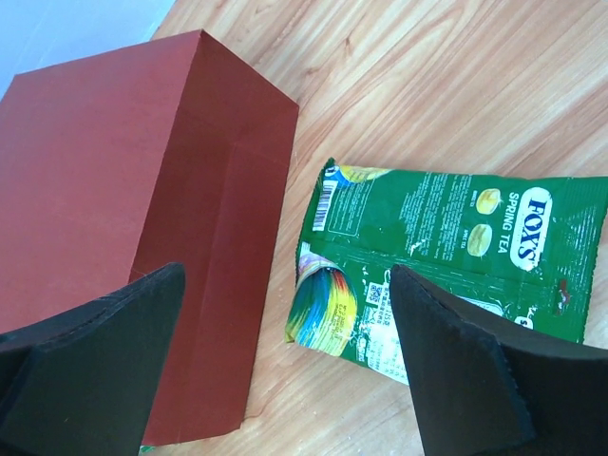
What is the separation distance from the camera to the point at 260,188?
29.0 cm

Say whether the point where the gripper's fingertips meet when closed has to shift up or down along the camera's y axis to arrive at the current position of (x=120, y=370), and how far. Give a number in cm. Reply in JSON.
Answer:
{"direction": "down", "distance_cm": 1.9}

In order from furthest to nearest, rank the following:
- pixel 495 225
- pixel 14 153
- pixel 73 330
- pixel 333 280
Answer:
pixel 14 153 > pixel 333 280 > pixel 495 225 > pixel 73 330

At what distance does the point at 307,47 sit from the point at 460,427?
320 mm

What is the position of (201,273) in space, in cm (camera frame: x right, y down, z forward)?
(-6.8, 3.3, 25.5)

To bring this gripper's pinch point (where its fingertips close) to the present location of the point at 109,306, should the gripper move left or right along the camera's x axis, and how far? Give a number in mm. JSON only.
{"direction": "left", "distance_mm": 44}

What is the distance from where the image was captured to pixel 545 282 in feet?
0.607

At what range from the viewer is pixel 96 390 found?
8.6 centimetres

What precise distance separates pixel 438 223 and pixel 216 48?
0.179 m

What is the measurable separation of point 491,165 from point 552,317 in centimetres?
9.4

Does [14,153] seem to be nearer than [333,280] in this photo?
No

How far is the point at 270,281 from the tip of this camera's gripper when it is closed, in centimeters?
15.5

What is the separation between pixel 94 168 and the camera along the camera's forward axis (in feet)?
0.789

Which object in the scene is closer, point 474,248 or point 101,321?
point 101,321

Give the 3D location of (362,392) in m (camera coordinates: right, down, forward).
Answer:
(0.040, 0.110, 0.243)

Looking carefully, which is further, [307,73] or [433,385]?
[307,73]

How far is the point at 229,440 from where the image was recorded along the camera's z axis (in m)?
0.293

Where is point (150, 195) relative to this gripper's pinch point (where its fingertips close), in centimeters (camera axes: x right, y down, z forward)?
(-8.5, -3.8, 7.4)

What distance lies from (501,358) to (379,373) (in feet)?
0.610

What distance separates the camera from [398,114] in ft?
0.875

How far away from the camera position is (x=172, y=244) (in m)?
0.237

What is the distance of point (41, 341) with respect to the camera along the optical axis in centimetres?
7.2

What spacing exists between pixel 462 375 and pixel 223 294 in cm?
20.6

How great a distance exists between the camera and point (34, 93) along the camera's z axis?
322mm

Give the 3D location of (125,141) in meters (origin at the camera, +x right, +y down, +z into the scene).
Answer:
(-0.112, -0.054, 0.236)

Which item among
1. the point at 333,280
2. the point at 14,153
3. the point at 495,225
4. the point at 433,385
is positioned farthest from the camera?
the point at 14,153

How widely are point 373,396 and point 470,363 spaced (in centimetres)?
17.8
